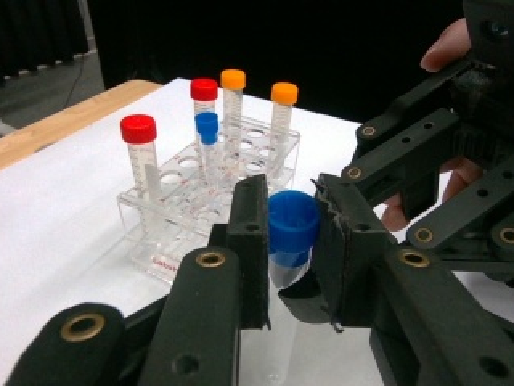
Input: If the two objects were slid sideways until they lined up along the camera's line of sight, which would block the other from view, the orange cap at 285,92 or the blue cap at 293,206?
Output: The blue cap
Input: If a grasp were aimed at the exact centre of this view, on which side of the gripper would the red cap at 138,127 be, left or right?
Output: Left
Input: Cropping slivers off the image's upper edge, which object is lost sooner, the orange cap at 285,92 or the blue cap at 293,206?
Output: The orange cap
Input: To slide the orange cap at 285,92 horizontally in the image until it touches the red cap at 138,127, which way does the orange cap at 285,92 move, right or left?
Output: Left
